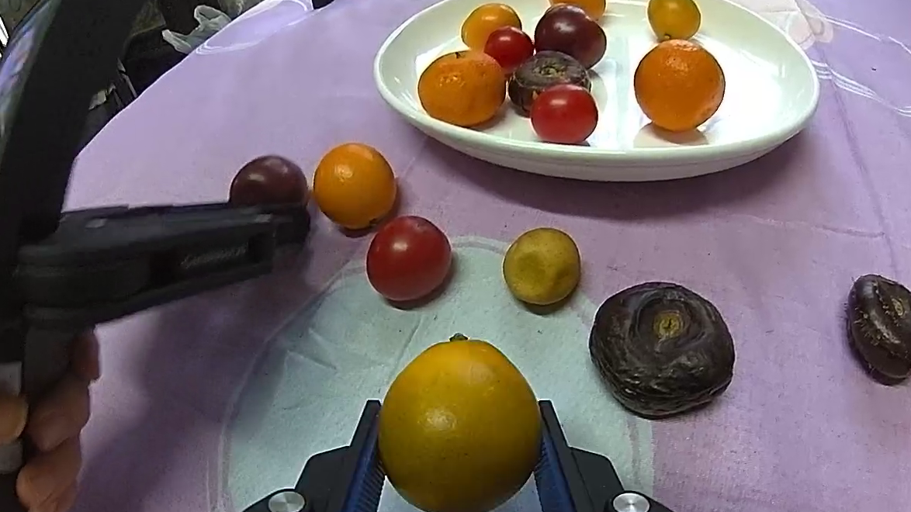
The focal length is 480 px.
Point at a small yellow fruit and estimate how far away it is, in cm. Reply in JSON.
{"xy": [539, 265], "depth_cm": 15.8}
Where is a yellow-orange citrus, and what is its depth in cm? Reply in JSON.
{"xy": [458, 436], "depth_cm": 9.4}
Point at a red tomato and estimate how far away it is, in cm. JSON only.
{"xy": [407, 257], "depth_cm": 16.9}
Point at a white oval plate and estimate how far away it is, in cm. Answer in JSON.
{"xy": [768, 106], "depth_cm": 20.5}
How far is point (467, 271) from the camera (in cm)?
18.8
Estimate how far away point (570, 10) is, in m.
0.231
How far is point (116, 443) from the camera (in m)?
0.168
